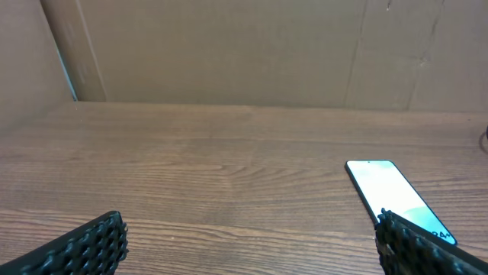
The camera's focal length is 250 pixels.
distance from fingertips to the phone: 31.3cm
